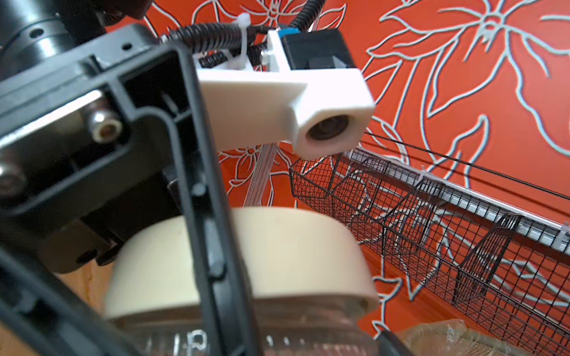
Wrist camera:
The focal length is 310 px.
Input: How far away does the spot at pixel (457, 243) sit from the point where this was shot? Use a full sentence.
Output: As far as I can tell, the spot at pixel (457, 243) is 22.5 in from the camera.
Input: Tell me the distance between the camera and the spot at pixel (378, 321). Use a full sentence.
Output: From the lens, the spot at pixel (378, 321) is about 26.2 in away.
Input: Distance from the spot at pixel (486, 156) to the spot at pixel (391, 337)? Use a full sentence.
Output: A straight line from the spot at pixel (391, 337) to the spot at pixel (486, 156) would be 21.7 in long.
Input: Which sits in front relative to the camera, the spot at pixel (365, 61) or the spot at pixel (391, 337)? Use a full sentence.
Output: Looking at the spot at pixel (365, 61) and the spot at pixel (391, 337), the camera sits closer to the spot at pixel (391, 337).
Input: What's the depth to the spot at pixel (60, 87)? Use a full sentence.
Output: The spot at pixel (60, 87) lies at roughly 3.1 in from the camera.
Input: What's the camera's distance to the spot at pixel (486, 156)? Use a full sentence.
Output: The range from the camera to the spot at pixel (486, 156) is 21.8 in.
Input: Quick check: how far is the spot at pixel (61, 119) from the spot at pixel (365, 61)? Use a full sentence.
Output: In the real scene, the spot at pixel (61, 119) and the spot at pixel (365, 61) are separated by 29.8 in, point to point.
